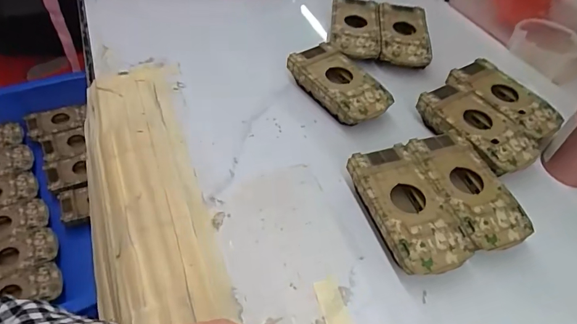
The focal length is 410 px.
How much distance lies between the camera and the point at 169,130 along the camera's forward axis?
33.4 cm

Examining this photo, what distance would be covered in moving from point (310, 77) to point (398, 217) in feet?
0.506

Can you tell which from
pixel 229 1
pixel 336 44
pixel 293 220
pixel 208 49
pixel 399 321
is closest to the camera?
pixel 399 321

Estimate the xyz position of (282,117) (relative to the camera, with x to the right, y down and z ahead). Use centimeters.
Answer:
(-0.5, -3.8, 35.6)

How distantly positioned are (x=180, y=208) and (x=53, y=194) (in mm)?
353

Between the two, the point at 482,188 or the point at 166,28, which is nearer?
the point at 482,188

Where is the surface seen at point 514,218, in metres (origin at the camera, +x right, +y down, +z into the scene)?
(0.154, 0.039, 0.278)

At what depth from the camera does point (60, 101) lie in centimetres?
62.1

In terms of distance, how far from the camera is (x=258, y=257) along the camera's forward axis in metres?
0.272

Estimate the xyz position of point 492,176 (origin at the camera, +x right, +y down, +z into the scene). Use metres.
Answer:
(0.150, 0.011, 0.300)

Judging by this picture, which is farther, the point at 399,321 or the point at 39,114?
the point at 39,114

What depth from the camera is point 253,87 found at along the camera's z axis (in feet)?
2.394

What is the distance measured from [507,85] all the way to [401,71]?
0.097 metres

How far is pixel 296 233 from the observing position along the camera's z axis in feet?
0.930

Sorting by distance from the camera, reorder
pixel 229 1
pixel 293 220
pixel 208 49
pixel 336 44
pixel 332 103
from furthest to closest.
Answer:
pixel 208 49, pixel 229 1, pixel 336 44, pixel 332 103, pixel 293 220

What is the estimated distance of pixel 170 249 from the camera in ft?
0.864

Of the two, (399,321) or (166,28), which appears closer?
(399,321)

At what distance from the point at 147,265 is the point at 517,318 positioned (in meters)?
0.235

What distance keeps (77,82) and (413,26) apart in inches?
19.00

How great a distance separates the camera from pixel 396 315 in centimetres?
25.0

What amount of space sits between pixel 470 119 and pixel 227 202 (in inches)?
8.63

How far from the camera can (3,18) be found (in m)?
0.722

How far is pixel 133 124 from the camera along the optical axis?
0.328 meters
